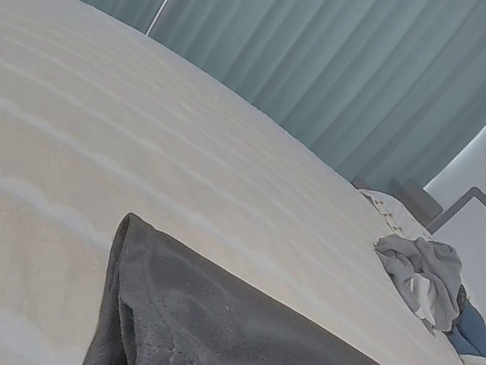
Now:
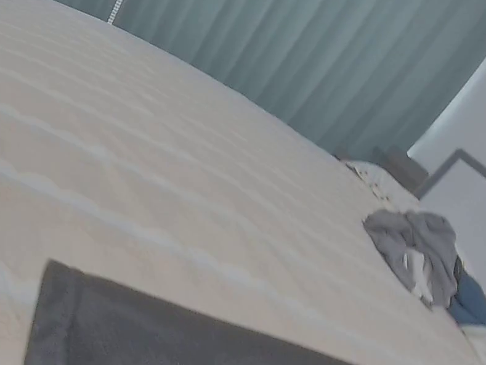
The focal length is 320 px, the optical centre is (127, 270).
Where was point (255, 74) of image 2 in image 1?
[282, 97]
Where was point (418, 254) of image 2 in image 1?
[424, 279]
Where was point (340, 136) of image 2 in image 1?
[358, 165]
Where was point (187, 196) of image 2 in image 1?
[223, 193]
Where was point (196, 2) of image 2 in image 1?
[231, 23]
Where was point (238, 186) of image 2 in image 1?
[264, 193]
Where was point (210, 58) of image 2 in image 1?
[241, 78]
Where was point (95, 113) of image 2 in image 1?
[145, 115]
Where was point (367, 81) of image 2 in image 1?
[389, 113]
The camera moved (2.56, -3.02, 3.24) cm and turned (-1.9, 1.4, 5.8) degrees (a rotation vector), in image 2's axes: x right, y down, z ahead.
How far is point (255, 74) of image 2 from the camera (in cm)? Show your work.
In image 1: (282, 97)
Lens distortion: too large to triangulate
Depth ≈ 132.6 cm
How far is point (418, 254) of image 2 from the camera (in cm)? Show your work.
In image 1: (424, 279)
Lens distortion: too large to triangulate
Depth ≈ 48.0 cm
